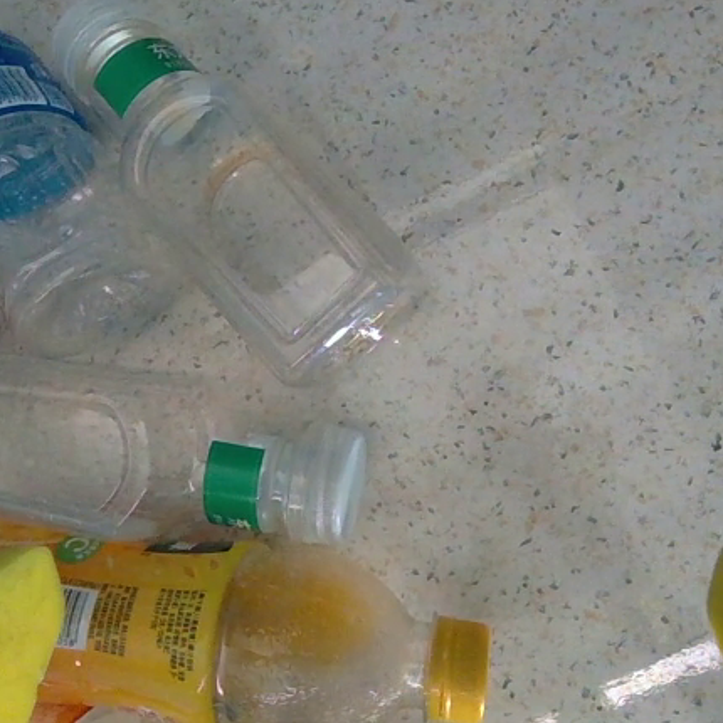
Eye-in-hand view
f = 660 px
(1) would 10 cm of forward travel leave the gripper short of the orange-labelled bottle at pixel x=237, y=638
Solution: nope
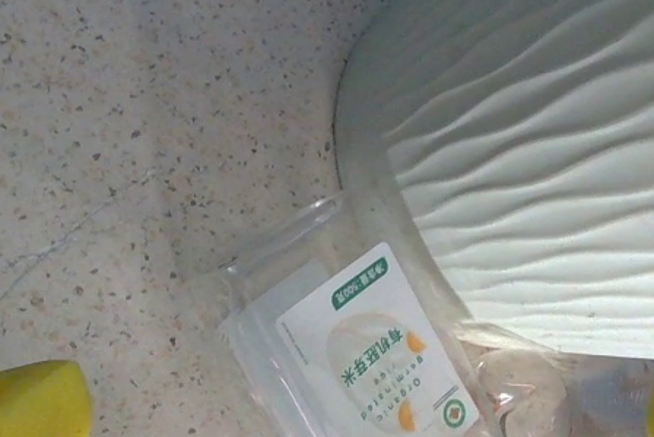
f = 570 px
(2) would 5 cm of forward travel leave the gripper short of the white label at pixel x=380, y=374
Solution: yep
